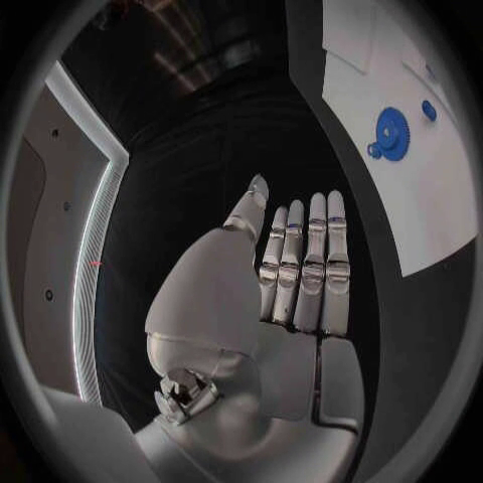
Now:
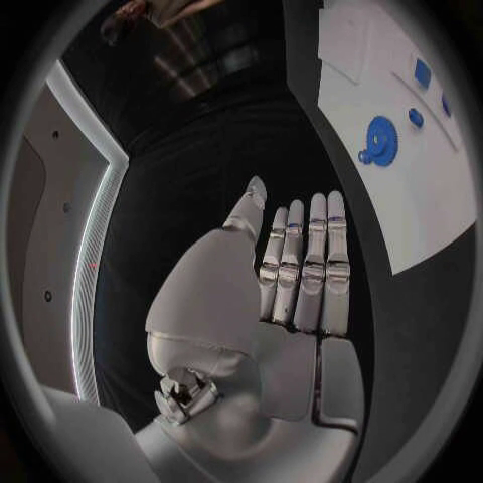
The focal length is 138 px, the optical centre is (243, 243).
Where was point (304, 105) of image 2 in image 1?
[308, 97]
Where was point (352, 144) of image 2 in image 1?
[360, 137]
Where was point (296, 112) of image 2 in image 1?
[298, 107]
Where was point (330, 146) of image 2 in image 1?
[336, 140]
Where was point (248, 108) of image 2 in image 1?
[249, 103]
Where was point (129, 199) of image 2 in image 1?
[129, 197]
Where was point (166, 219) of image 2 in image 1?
[167, 217]
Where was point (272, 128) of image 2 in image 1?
[274, 123]
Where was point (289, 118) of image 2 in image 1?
[291, 113]
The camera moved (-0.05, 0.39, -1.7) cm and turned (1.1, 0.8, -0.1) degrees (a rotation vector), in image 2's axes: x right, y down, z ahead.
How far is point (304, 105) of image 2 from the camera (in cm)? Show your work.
Match in image 1: (308, 97)
Lens distortion: too large to triangulate
Depth ≈ 33.7 cm
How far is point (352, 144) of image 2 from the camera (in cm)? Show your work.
Match in image 1: (360, 137)
Lens distortion: too large to triangulate
Depth ≈ 18.0 cm
